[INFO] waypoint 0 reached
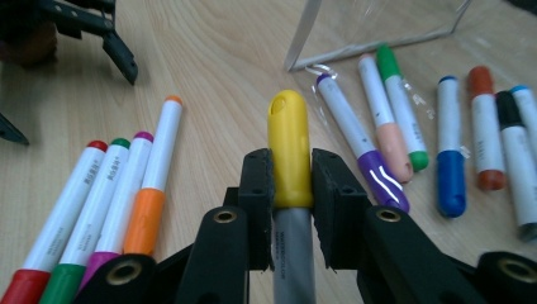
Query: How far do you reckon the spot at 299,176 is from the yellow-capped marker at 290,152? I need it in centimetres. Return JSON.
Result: {"estimate_cm": 1.1}
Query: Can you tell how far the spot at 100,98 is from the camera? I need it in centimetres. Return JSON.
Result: {"estimate_cm": 24.1}
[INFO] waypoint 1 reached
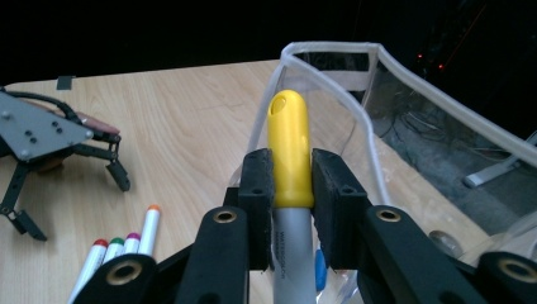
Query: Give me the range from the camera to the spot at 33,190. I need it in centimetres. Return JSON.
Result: {"estimate_cm": 33.6}
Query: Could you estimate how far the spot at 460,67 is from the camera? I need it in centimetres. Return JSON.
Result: {"estimate_cm": 171.2}
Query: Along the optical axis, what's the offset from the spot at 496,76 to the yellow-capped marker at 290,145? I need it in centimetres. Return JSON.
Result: {"estimate_cm": -140.9}
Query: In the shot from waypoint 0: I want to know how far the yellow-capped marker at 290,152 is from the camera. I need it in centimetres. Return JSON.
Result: {"estimate_cm": 10.4}
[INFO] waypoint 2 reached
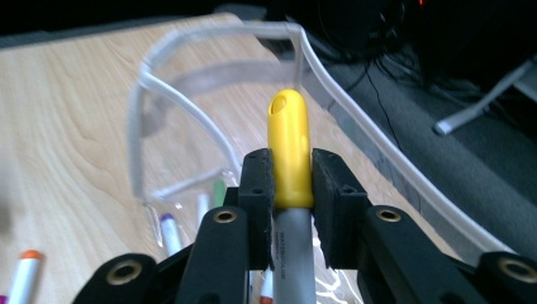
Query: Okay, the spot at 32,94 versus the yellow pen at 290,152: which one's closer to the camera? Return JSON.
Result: {"estimate": "yellow pen at 290,152"}
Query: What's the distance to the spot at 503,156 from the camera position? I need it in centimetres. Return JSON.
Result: {"estimate_cm": 150.1}
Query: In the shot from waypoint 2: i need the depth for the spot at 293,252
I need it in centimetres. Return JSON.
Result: {"estimate_cm": 9.0}
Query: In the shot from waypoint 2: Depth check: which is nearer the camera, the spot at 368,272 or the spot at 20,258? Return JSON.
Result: {"estimate": "spot at 368,272"}
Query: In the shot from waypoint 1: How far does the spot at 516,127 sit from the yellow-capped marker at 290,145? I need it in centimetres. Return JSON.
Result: {"estimate_cm": 218.0}
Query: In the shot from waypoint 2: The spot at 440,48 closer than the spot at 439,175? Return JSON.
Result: {"estimate": false}
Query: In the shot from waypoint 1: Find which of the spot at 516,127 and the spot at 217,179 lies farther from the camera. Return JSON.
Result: {"estimate": "spot at 516,127"}
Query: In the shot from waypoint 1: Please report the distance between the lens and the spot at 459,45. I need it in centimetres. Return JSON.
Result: {"estimate_cm": 172.1}
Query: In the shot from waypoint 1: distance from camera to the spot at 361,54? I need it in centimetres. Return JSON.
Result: {"estimate_cm": 34.1}
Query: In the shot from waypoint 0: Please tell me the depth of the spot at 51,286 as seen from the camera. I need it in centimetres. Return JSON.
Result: {"estimate_cm": 14.0}
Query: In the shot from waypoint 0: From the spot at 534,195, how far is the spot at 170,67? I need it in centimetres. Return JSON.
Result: {"estimate_cm": 29.9}
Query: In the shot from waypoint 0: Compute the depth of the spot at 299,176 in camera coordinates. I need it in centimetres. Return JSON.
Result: {"estimate_cm": 9.7}
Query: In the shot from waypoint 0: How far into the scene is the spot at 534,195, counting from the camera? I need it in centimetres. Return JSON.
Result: {"estimate_cm": 17.2}
